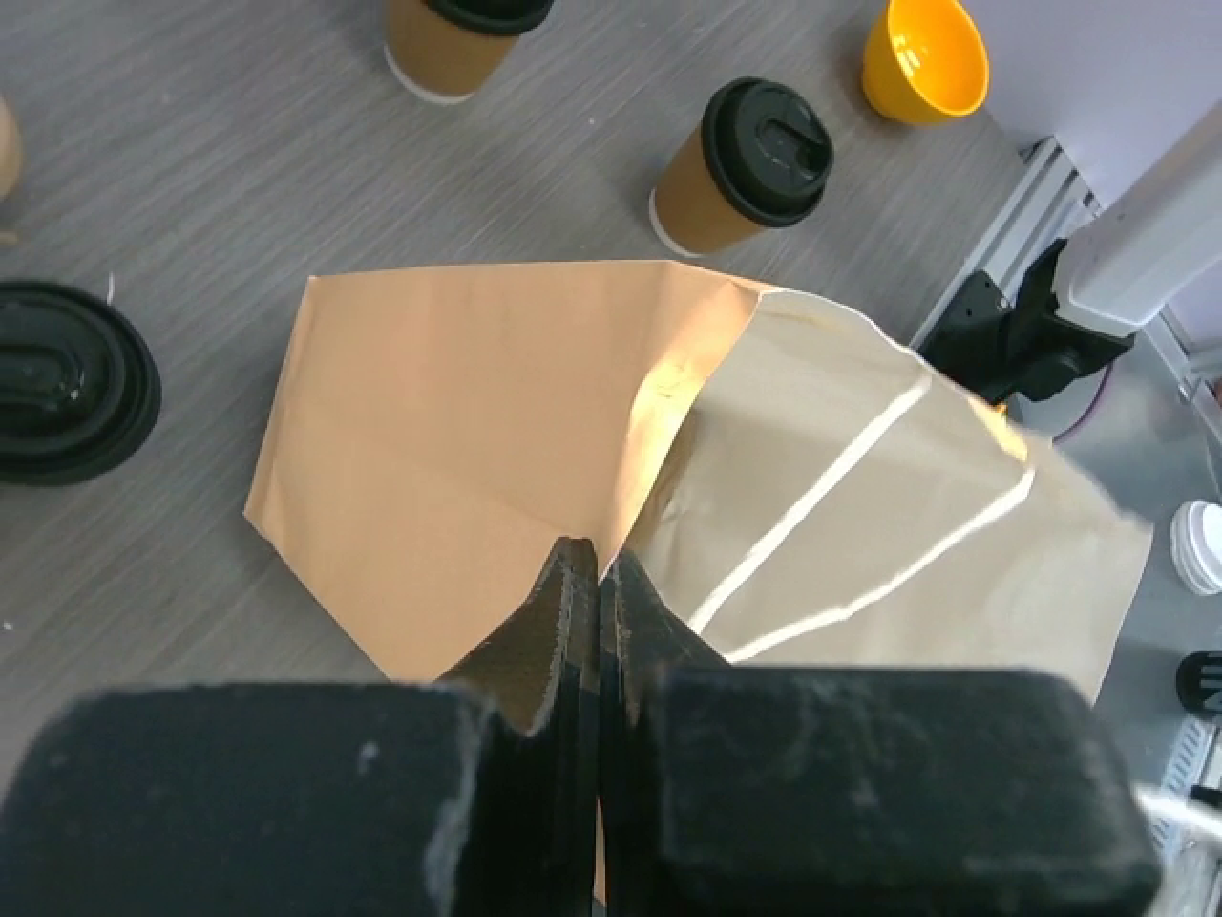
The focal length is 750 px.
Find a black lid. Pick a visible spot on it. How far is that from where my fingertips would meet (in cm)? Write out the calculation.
Where the fingertips would meet: pixel (596, 554), depth ≈ 14.9 cm
Black lid: pixel (766, 142), depth ≈ 43.2 cm
Forward = object depth - fingertip depth = 43.2 - 14.9 = 28.3 cm
Right of the fingertips ≈ 9.2 cm
Down from the fingertips ≈ -20.4 cm
Total distance = √(forward² + right² + down²) = √(28.3² + 9.2² + (-20.4)²) = 36.1 cm
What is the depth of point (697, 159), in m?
0.44
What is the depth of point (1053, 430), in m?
0.68
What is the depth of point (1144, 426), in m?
0.75
